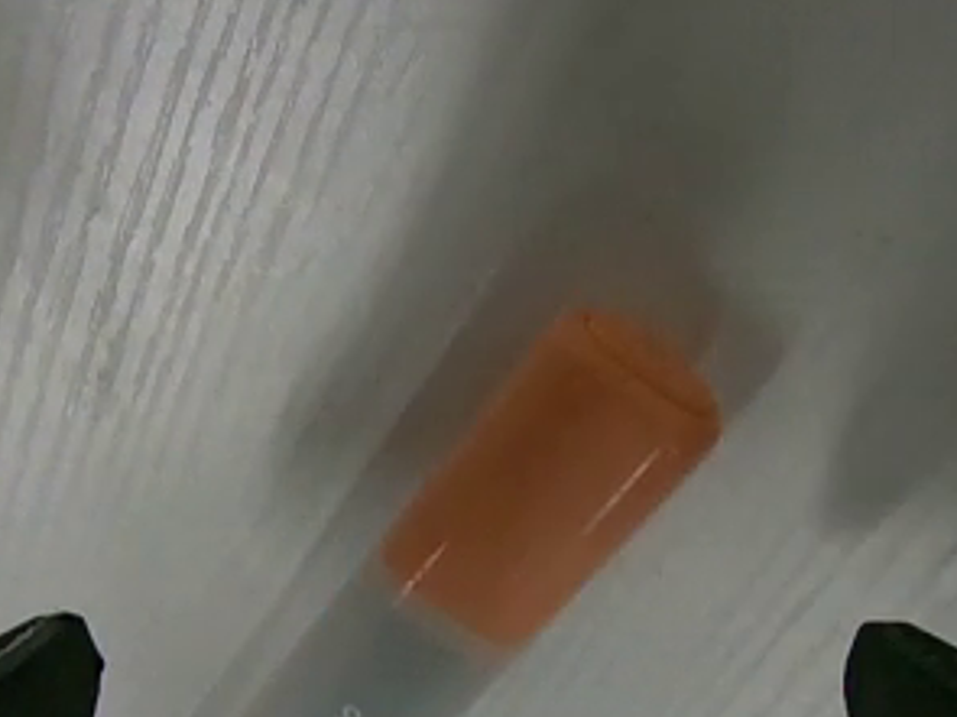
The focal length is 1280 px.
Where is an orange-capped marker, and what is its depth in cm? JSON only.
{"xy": [601, 420], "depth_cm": 14.0}
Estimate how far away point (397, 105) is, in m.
0.145
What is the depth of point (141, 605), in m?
0.186
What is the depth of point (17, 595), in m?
0.190
